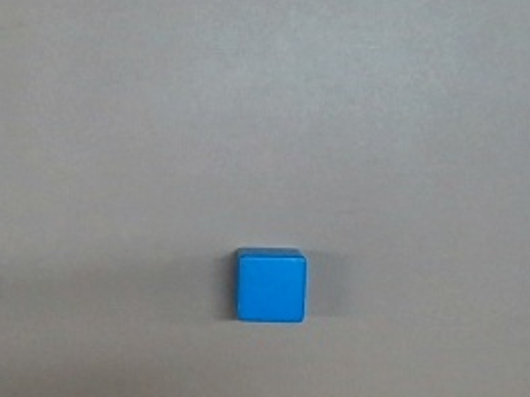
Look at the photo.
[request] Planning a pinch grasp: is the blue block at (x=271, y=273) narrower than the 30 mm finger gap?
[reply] No.
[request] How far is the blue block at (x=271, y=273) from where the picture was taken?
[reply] 57.2 cm.
